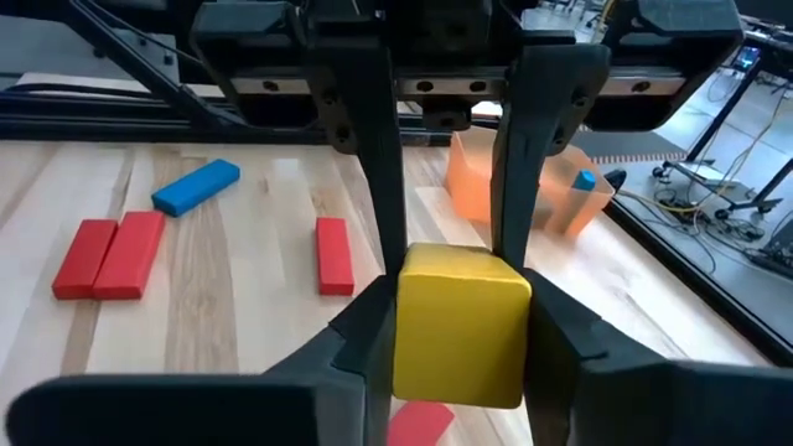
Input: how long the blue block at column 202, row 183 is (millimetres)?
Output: 94
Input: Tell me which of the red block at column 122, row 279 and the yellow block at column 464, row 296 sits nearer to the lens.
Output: yellow block
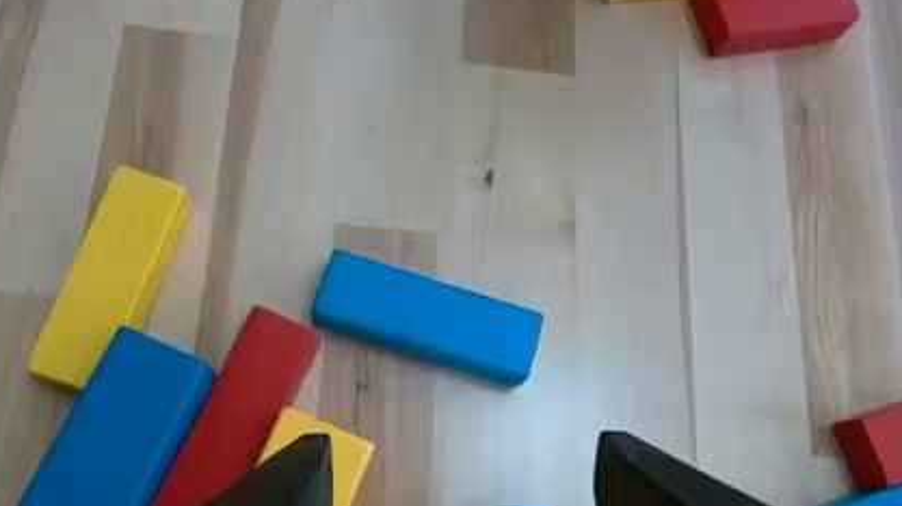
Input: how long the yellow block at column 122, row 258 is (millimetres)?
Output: 74
